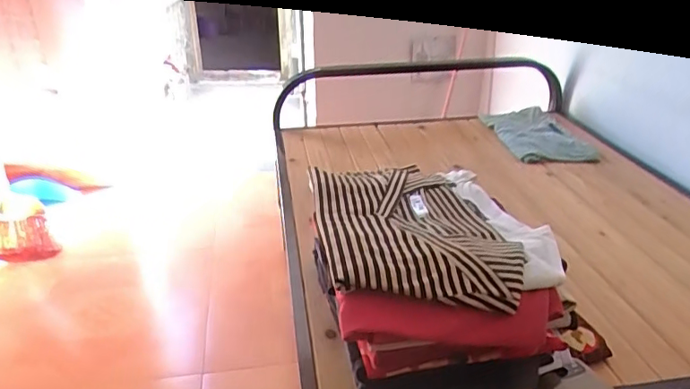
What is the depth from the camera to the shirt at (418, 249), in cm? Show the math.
Edges: (314, 218), (524, 248)
Real size across the line of sight ≈ 26.1 cm
Size in the image = √((524 − 314)² + (248 − 218)²) = 212 px
Focal length ≈ 530 px
Depth = focal length × real size / size in the image = 530 × 26.1 / 212 = 65.2 cm
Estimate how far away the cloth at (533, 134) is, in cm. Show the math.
Edges: (480, 116), (599, 160)
Real size across the line of sight ≈ 33.0 cm
Size in the image = √((599 − 480)² + (160 − 116)²) = 127 px
Depth = focal length × real size / size in the image = 530 × 33.0 / 127 = 137.7 cm
